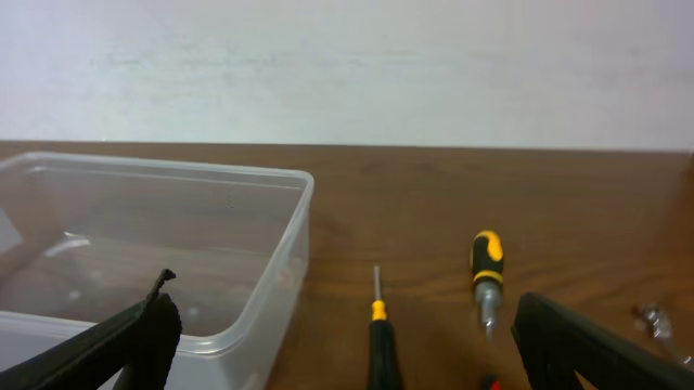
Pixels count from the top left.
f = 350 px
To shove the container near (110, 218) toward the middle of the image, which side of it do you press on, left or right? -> Left.
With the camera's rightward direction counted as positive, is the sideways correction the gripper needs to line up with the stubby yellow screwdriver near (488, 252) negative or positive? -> Positive.
